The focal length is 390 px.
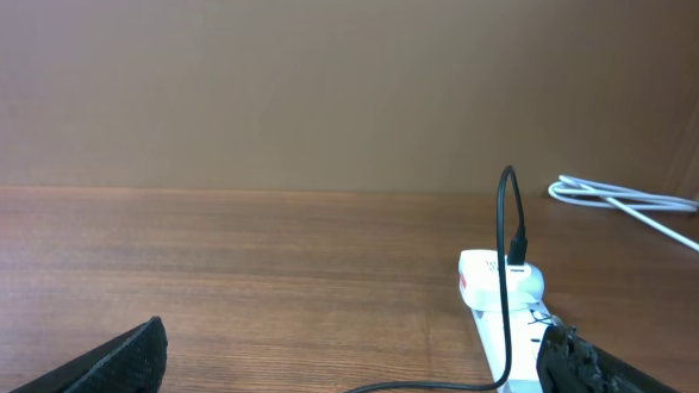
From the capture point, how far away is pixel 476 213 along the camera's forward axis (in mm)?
582

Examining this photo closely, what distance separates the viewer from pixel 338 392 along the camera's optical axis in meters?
0.297

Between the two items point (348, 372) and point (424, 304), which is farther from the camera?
point (424, 304)

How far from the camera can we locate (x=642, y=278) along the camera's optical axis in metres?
0.438

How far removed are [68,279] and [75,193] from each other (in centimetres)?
26.7

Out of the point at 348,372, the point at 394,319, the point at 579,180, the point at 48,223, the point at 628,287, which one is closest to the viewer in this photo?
the point at 348,372

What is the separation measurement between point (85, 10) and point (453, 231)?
60.1 cm

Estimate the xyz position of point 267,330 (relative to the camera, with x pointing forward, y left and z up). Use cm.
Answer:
(35.6, 7.6, -12.4)

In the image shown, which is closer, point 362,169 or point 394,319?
point 394,319

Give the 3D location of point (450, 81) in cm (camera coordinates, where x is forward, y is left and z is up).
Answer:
(57.6, -15.1, 17.1)

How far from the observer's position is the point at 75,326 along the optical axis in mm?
358

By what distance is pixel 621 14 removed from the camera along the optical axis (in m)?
0.531

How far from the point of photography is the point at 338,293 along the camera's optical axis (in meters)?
0.407

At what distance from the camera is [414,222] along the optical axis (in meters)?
0.555

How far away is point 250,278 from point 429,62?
389 mm

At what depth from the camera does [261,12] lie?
54.1 cm

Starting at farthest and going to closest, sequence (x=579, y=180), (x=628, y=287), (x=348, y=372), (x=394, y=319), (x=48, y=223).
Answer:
(x=579, y=180) > (x=48, y=223) > (x=628, y=287) > (x=394, y=319) > (x=348, y=372)

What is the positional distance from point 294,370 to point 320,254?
0.176 m

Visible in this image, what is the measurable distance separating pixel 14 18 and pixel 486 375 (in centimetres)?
74.9

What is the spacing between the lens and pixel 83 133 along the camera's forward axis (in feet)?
2.038

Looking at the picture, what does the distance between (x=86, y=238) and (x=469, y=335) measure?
48.4 cm

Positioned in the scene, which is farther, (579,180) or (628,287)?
(579,180)

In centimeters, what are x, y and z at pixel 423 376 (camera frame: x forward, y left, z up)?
(31.0, -6.0, -14.7)
